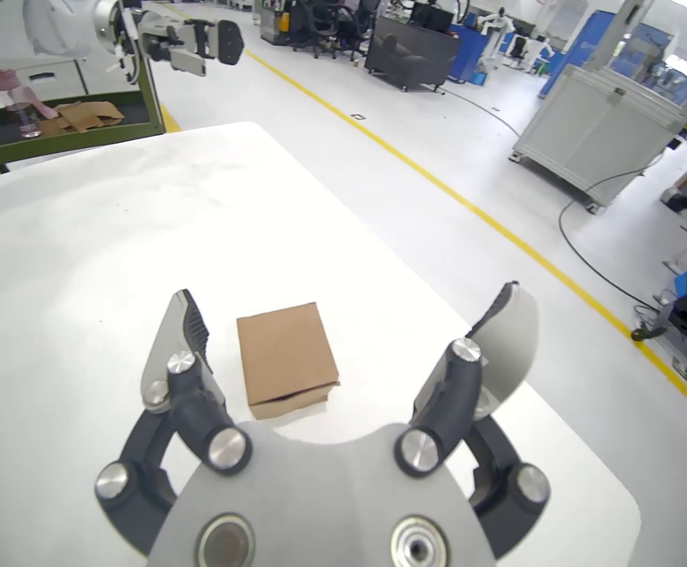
**Question:** How far into the scene is the point at (241,453), counting from the camera?
A: 11 centimetres B: 50 centimetres C: 24 centimetres D: 5 centimetres
**Answer:** D

**Question:** How far into the scene is the point at (452,197), counting from the camera?
A: 101 centimetres B: 181 centimetres
**Answer:** B

**Question:** How far into the scene is the point at (284,17), counting from the camera?
A: 583 centimetres B: 306 centimetres
**Answer:** B

**Question:** How far into the scene is the point at (65,127), counting from the camera?
A: 73 centimetres B: 11 centimetres C: 39 centimetres D: 21 centimetres
**Answer:** A

